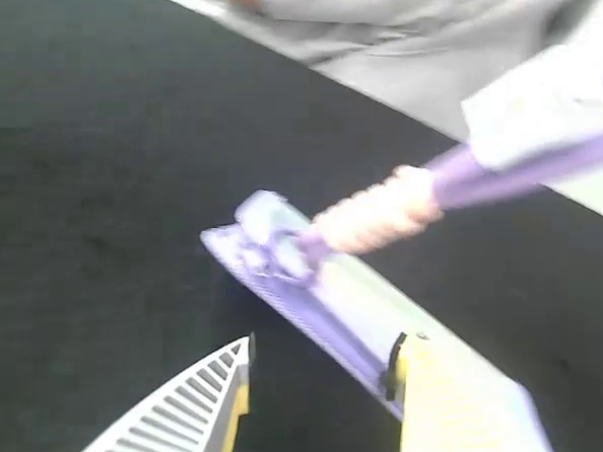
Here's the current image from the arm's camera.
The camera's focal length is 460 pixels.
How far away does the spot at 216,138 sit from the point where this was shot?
Maybe 332 mm.
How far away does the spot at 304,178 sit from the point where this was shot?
Maybe 346 mm.
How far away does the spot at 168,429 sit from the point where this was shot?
Maybe 84 mm.
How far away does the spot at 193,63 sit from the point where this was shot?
Maybe 365 mm.
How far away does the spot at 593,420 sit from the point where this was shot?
Maybe 342 mm.
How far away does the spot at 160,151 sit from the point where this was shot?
Maybe 304 mm.
